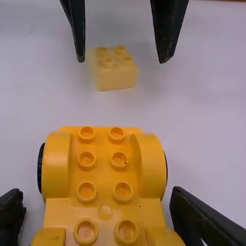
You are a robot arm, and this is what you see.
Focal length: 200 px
Q: How far away from the fingertips is the pale yellow plastic block seen at (113, 77)?
(a) 0.101 meters
(b) 0.162 meters
A: (a) 0.101 meters
